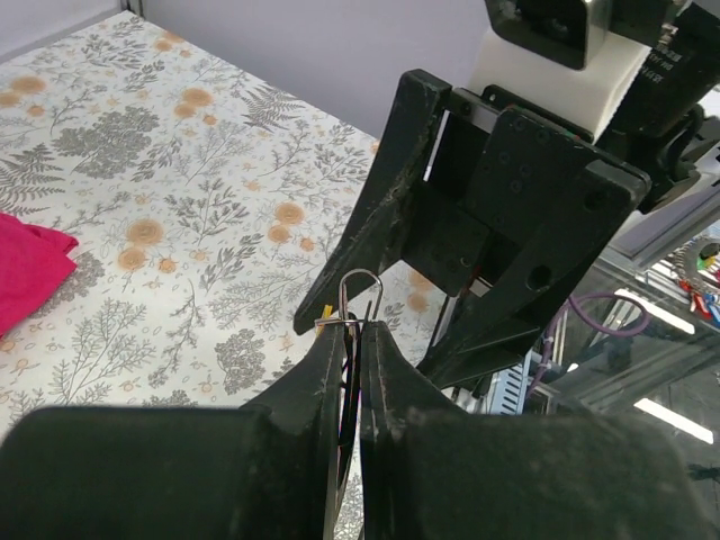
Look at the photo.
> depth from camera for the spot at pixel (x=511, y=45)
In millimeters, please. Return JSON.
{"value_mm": 167}
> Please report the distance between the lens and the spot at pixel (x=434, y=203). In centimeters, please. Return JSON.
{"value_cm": 20.9}
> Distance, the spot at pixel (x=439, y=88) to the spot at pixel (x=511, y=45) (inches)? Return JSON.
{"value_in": 1.2}
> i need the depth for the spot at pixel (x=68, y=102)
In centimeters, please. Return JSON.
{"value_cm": 60.3}
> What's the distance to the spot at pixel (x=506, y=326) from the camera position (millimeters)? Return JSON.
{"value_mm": 187}
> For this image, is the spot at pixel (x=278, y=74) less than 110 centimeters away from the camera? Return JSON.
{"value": true}
